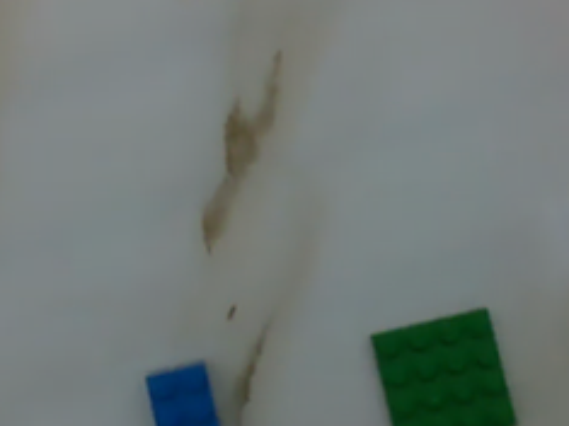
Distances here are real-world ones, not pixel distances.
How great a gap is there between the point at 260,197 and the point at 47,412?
0.081m

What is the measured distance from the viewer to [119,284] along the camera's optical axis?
289mm

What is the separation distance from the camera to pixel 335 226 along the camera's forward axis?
0.295 meters

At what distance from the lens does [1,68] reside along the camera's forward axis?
0.288 meters

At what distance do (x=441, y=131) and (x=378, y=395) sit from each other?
0.073m

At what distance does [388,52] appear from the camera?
0.978ft

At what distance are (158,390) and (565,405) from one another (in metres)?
0.109

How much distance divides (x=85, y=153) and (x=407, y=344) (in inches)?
3.93

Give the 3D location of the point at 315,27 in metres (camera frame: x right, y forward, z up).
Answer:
(0.008, 0.297, 0.050)

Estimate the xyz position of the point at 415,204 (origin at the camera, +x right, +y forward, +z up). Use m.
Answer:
(0.035, 0.297, 0.002)

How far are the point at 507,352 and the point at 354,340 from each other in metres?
0.041

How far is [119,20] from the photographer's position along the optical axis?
0.292m

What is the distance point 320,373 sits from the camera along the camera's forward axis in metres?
0.293

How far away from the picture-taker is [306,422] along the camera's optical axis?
29.3 cm

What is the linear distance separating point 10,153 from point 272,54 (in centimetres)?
7.5

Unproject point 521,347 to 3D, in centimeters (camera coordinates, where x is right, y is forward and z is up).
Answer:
(6.3, 29.8, -3.6)

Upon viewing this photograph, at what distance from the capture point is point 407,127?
0.977 feet

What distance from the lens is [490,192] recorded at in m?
0.299
